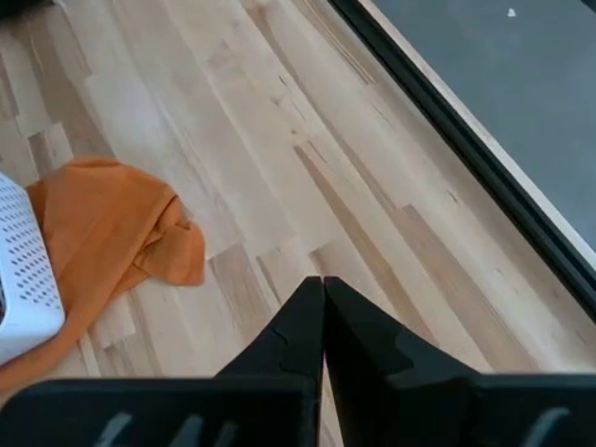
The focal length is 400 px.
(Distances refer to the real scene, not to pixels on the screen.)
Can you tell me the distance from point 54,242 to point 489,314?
42.9 cm

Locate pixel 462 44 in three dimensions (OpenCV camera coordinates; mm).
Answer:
(635, -695, 1567)

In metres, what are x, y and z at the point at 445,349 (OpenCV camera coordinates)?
(0.128, 0.110, 0.354)

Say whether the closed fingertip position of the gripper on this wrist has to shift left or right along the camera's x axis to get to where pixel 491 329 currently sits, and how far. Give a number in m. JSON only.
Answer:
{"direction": "right", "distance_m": 0.162}

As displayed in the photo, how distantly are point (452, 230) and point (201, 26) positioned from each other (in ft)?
1.314

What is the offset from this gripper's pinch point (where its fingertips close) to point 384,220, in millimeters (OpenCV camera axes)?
(77, -22, 293)

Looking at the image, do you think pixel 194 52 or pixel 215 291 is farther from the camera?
pixel 194 52

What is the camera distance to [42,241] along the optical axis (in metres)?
0.405

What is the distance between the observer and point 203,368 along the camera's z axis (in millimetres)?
363

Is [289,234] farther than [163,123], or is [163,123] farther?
[163,123]

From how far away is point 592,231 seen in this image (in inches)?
49.53

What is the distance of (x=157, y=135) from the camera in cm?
46.1

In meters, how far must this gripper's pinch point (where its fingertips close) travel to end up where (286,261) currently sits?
0.286

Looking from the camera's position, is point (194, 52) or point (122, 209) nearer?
point (122, 209)

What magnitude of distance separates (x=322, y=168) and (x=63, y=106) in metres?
0.333

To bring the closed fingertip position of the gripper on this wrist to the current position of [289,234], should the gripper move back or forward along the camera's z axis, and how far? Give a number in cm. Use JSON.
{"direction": "forward", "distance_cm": 29.5}

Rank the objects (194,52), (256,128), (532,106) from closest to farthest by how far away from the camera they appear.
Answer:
(256,128)
(194,52)
(532,106)

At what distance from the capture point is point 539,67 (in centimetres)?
149.8

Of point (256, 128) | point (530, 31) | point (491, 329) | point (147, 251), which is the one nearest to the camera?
point (491, 329)

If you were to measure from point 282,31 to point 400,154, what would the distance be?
0.224 meters

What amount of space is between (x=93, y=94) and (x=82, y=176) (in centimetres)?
15.3

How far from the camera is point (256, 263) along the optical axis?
0.396 meters

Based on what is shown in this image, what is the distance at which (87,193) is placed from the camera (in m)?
0.399

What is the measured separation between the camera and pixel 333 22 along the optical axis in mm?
502

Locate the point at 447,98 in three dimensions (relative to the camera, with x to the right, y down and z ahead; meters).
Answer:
(0.163, -0.136, 0.443)

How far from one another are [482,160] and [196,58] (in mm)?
355

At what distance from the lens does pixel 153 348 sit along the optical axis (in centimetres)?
37.2
